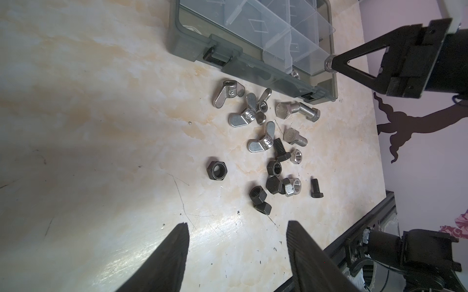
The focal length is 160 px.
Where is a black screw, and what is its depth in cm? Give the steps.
Pixel: (316, 194)
Edges: (317, 179), (317, 197)
Span in pixels = 197 − 179 = 18 px
Actual span ≈ 3.2 cm
Depth = focal length × actual span ÷ span in pixels = 160 × 3.2 ÷ 18 = 28.4 cm
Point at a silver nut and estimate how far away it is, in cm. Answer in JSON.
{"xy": [296, 154], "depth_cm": 28.6}
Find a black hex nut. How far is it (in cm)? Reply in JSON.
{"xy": [273, 167], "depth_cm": 24.1}
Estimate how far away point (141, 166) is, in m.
0.155
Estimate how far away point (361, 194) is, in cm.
44.3
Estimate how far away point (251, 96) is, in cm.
22.6
